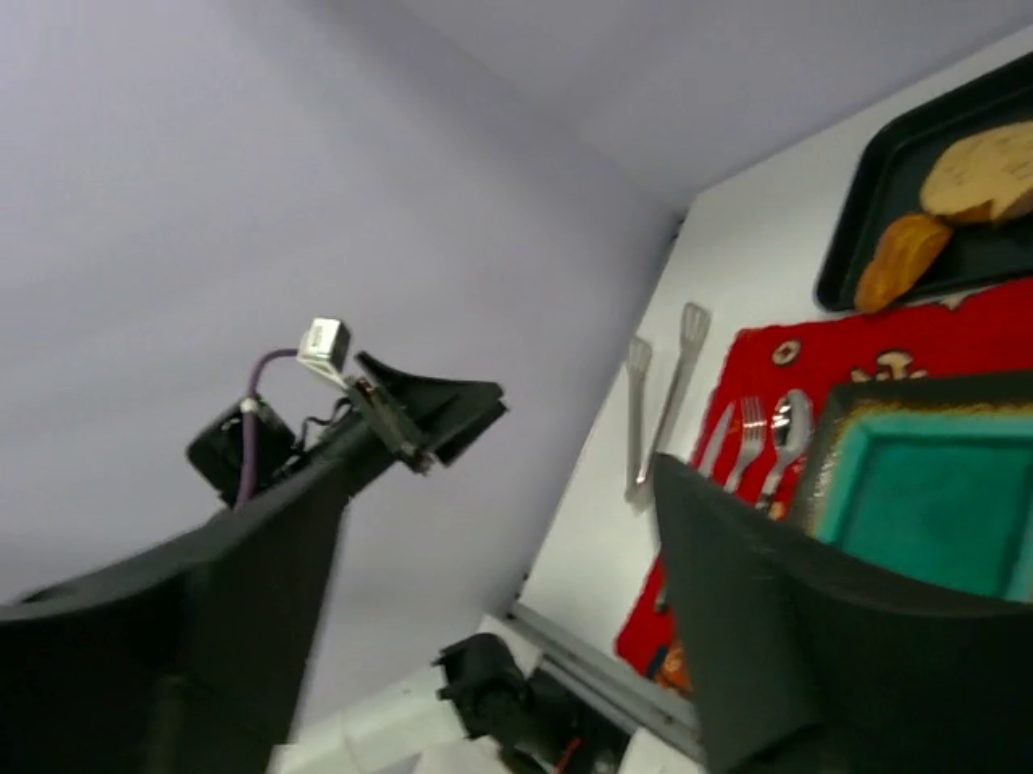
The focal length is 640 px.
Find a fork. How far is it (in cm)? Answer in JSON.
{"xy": [751, 444], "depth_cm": 61.4}
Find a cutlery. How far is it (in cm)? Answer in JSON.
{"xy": [794, 415], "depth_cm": 56.2}
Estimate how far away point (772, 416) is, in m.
0.598
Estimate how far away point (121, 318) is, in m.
0.761
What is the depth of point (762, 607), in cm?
8.3
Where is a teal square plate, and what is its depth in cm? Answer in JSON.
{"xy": [915, 482], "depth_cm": 44.4}
